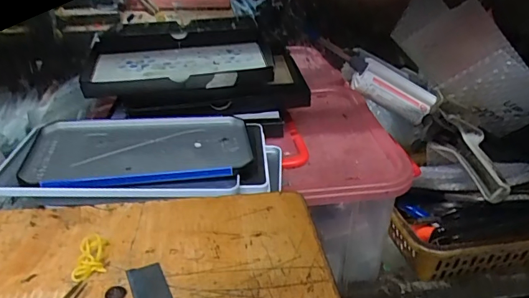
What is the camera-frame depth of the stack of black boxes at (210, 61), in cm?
46.9
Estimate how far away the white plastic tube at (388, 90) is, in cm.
53.6
